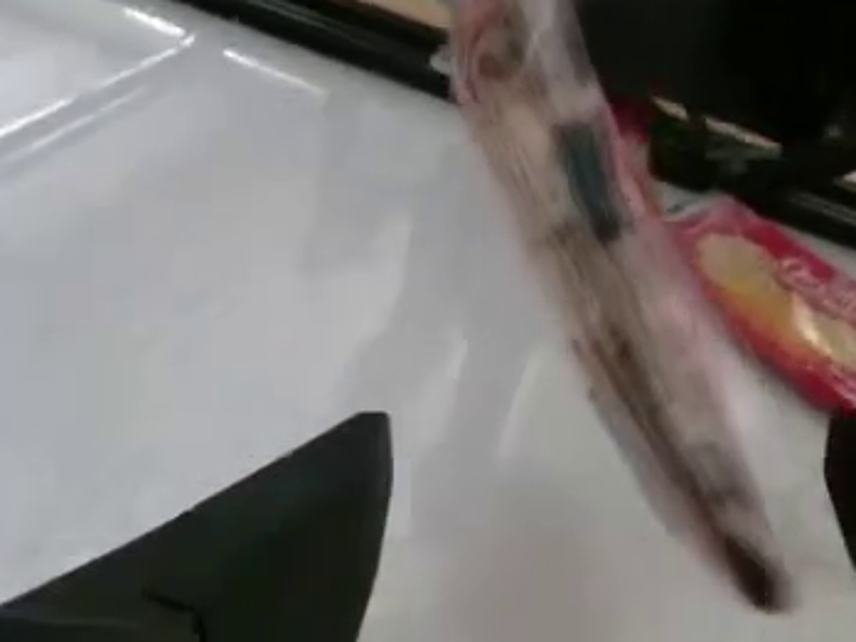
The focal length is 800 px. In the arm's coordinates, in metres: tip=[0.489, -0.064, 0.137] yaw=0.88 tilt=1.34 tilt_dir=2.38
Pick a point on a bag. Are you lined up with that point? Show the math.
Bag: pixel (589, 237)
Spot straight below the gripper: (609, 456)
Error right in the image ≈ -0.012 m
Error up in the image ≈ 0.012 m
Image right, in the arm's axes = (cos(yaw), sin(yaw)) = (cos(0.88), sin(0.88)) = (0.637, 0.771)
Image up, in the arm's axes = (-sin(yaw), cos(yaw)) = (-0.771, 0.637)
Move = error right · image right + error up · image up = -0.012 · (0.637, 0.771) + 0.012 · (-0.771, 0.637) = (-0.017, -0.002) m
Goal = tip + move = (0.489, -0.064) + (-0.017, -0.002) = (0.472, -0.066) m
Length of the move = √((-0.017)² + (-0.002)²) = 0.017 m
Lined up (within 0.02 m)? 0.017 < 0.02, so yes
